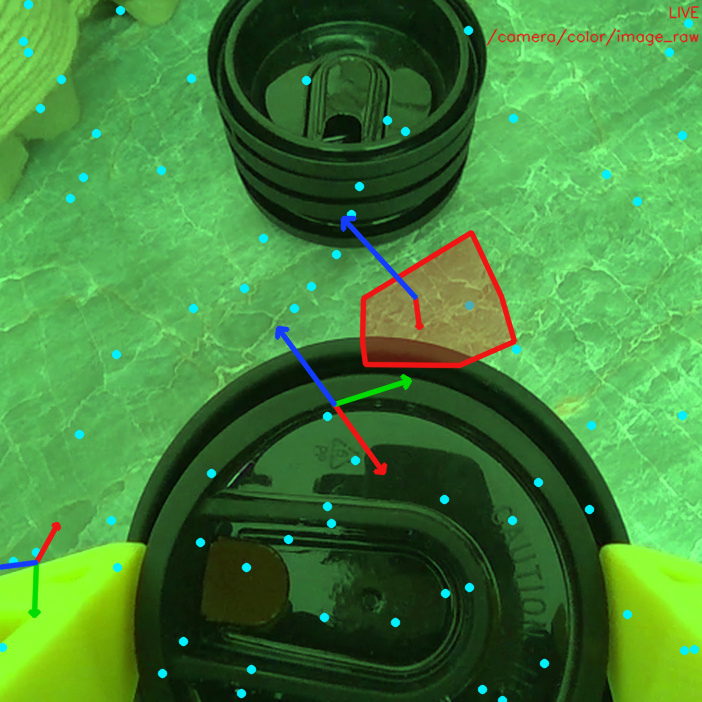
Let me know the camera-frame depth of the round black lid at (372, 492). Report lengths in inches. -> approximately 3.6 in
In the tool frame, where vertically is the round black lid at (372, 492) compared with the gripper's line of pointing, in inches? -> 0.5 in up
